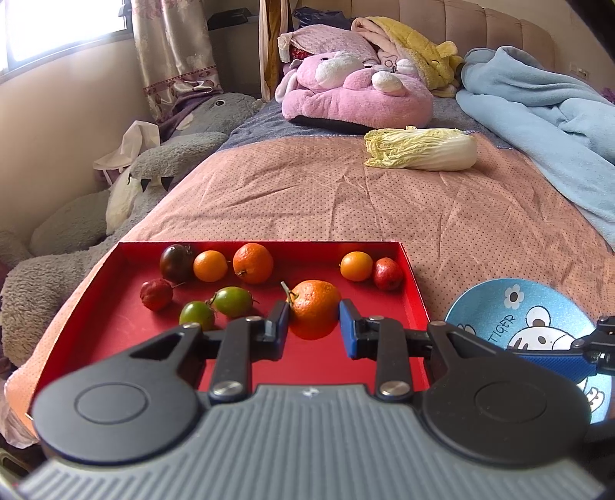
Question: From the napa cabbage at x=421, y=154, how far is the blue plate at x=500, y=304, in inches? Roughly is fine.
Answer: 12 in

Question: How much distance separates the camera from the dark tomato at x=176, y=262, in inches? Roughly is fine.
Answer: 11 in

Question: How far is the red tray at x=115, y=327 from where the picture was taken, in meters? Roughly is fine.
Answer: 0.23 m

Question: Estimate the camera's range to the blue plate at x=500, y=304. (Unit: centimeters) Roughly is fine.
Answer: 25 cm

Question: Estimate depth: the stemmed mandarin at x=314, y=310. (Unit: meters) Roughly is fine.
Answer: 0.15 m

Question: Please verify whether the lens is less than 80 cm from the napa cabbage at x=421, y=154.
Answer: yes

